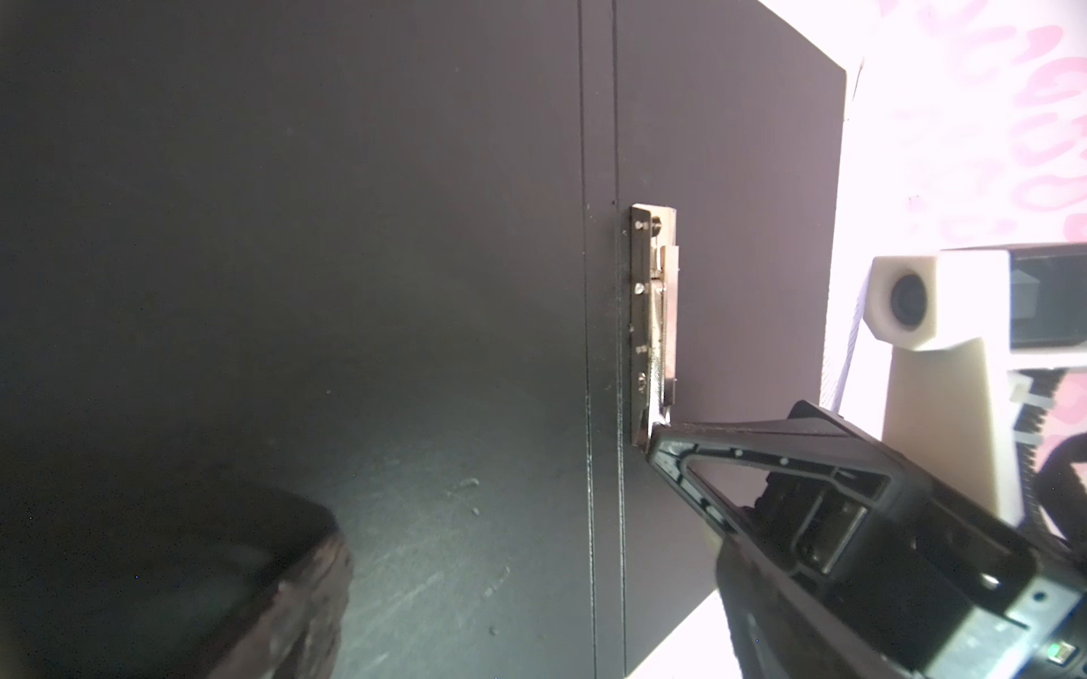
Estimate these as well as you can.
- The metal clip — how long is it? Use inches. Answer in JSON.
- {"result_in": 3.5}
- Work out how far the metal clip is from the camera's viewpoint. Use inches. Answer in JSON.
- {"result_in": 6.2}
